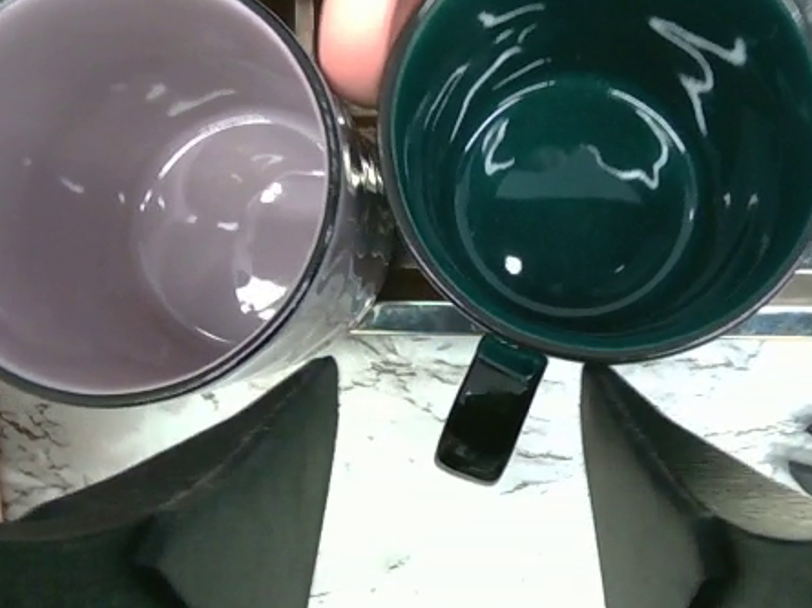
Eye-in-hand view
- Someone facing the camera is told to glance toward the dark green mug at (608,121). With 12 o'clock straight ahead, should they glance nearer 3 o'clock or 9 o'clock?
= 9 o'clock
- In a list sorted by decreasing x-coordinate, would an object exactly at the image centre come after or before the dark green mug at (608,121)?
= after
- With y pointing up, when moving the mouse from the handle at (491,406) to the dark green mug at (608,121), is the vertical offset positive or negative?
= positive
